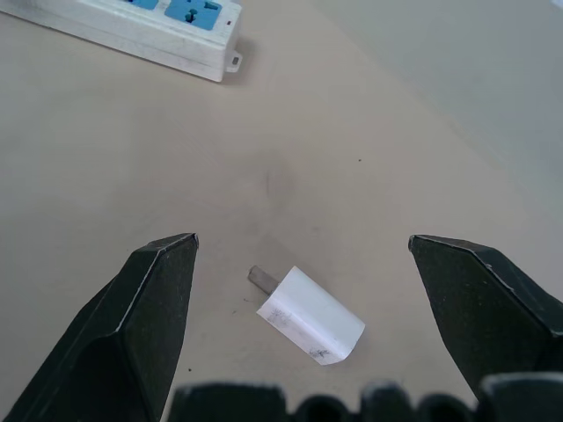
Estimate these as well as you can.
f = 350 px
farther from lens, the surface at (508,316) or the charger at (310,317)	the charger at (310,317)
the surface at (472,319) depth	2.9 inches
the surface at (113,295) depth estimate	2.5 inches
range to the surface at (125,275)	2.7 inches
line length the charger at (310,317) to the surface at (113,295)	4.5 inches
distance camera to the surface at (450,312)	3.2 inches
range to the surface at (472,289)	2.9 inches
